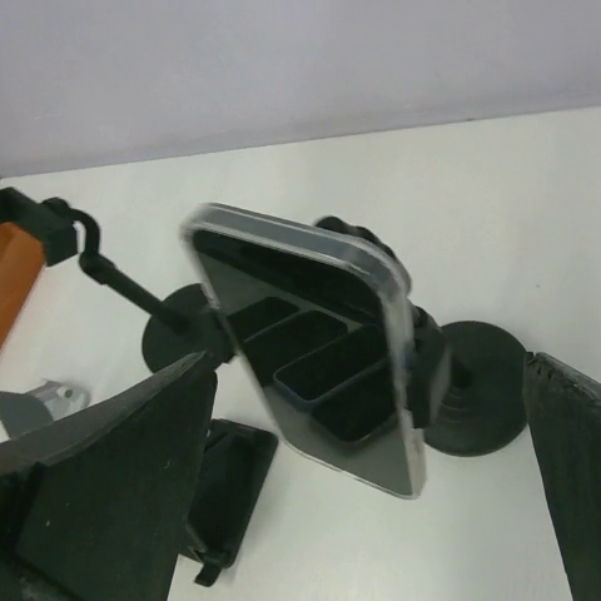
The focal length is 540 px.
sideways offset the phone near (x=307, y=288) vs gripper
left by 17 millimeters
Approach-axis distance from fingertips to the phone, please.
20 millimeters
